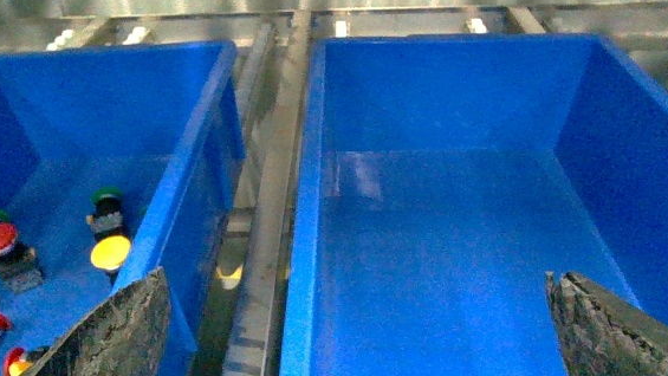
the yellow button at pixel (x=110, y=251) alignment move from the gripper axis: left: 22.1 cm, then down: 23.1 cm
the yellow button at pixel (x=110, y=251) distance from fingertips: 44.0 cm
